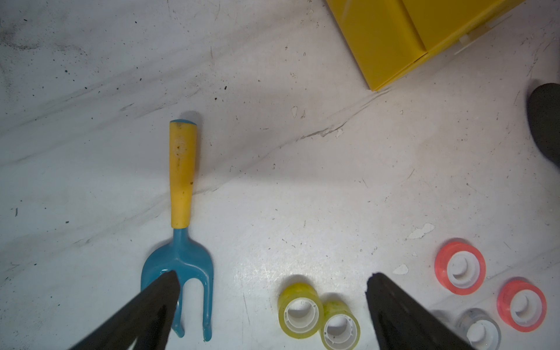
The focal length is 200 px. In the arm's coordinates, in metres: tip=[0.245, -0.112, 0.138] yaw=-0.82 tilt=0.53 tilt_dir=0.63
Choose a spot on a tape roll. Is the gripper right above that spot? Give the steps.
Tape roll: at (300, 305)
Where the gripper would land: (268, 227)
Offset right in the image ≈ 0.036 m
Offset up in the image ≈ -0.082 m
Image right, in the arm's axes = (cos(yaw), sin(yaw)) = (cos(-0.82), sin(-0.82)) = (0.682, -0.731)
Image up, in the arm's axes = (-sin(yaw), cos(yaw)) = (0.731, 0.682)
Move = offset right · image right + offset up · image up = 0.036 · (0.682, -0.731) + (-0.082) · (0.731, 0.682) = (-0.035, -0.082) m
Target = tip + move = (0.245, -0.112) + (-0.035, -0.082) = (0.210, -0.194) m
Distance to move = √((-0.035)² + (-0.082)²) = 0.089 m
Lined up (within 0.02 m)? 0.089 ≥ 0.02, so no
